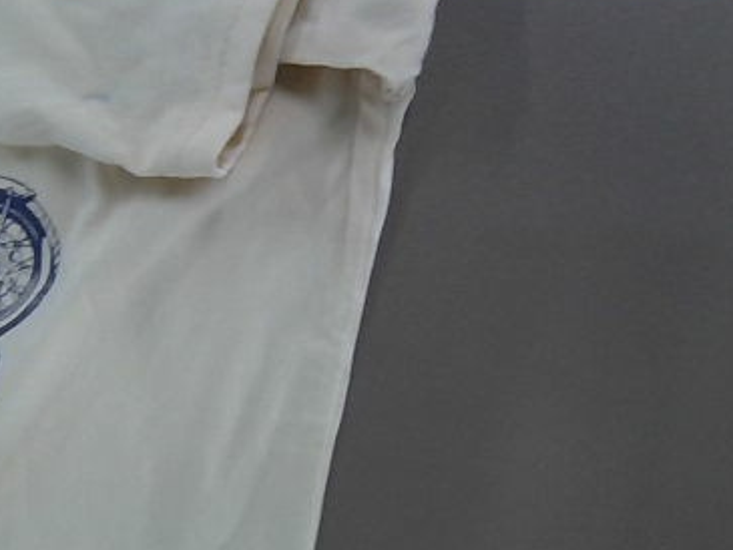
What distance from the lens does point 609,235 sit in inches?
11.42

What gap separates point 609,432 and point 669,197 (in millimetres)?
75

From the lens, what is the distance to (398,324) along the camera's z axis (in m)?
0.295

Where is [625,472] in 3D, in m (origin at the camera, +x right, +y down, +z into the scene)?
(0.080, 0.062, 0.288)

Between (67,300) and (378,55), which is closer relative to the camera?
(378,55)

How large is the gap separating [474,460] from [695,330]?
0.079m

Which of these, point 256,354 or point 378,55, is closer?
point 378,55

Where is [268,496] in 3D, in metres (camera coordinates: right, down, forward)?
(-0.032, 0.071, 0.295)

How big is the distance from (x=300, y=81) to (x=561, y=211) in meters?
0.091

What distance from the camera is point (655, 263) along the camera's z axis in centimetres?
28.9

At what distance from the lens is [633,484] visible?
0.288m

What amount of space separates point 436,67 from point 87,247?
0.126m

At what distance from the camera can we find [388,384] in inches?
11.62

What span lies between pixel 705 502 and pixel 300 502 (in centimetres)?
12.6

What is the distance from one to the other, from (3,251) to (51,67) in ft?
0.205

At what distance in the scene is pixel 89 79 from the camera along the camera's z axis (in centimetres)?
29.3

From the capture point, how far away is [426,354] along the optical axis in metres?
0.294

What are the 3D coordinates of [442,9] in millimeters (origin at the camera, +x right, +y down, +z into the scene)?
(24, -83, 296)

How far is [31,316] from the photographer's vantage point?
0.300 meters

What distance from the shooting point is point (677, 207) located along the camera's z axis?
0.288 meters
